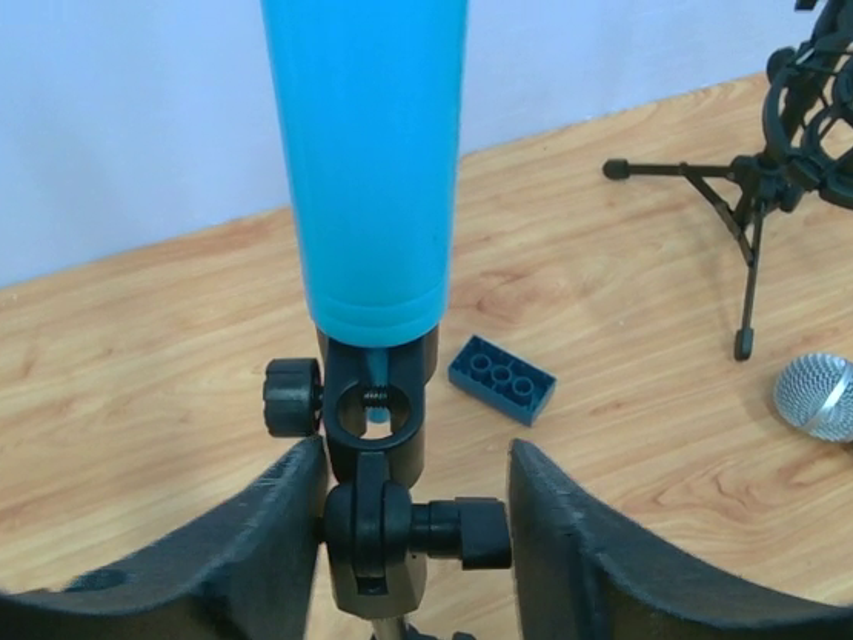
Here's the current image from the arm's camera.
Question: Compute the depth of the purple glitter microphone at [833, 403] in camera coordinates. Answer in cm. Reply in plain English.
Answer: Maybe 38.3 cm.

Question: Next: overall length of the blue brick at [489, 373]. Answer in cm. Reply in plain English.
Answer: Around 6.6 cm long.

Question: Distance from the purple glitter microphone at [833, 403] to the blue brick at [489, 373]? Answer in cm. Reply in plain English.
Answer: Straight line: 20.3 cm.

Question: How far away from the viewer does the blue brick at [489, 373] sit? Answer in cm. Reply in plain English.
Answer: Its depth is about 43.8 cm.

